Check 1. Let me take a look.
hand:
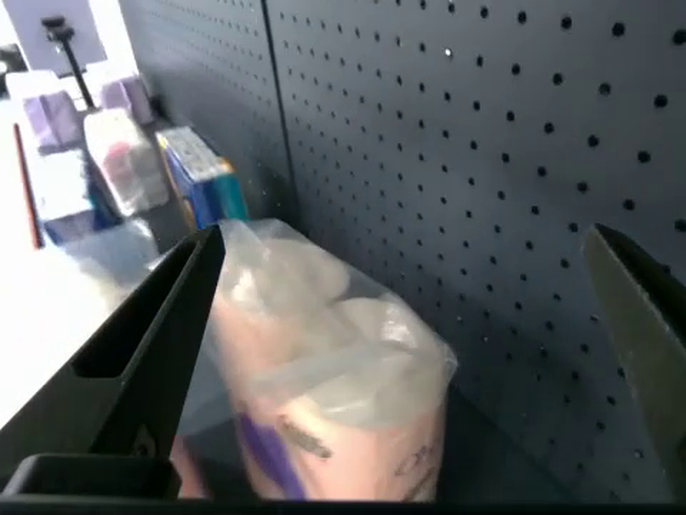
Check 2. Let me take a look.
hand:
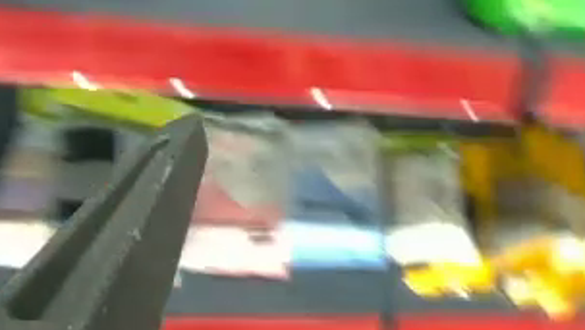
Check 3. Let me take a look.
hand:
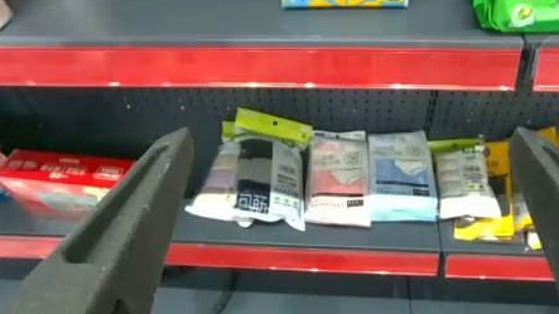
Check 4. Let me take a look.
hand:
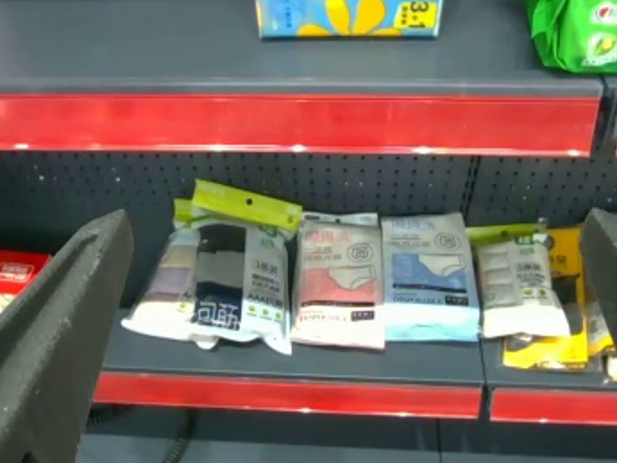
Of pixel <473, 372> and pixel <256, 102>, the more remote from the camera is pixel <473, 372>.
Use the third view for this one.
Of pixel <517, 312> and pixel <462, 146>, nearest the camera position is pixel <462, 146>.
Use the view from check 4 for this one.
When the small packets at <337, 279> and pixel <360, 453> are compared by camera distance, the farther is pixel <360, 453>.
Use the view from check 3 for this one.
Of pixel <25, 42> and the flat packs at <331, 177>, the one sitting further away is the flat packs at <331, 177>.
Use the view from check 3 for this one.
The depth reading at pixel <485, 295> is 1069 millimeters.
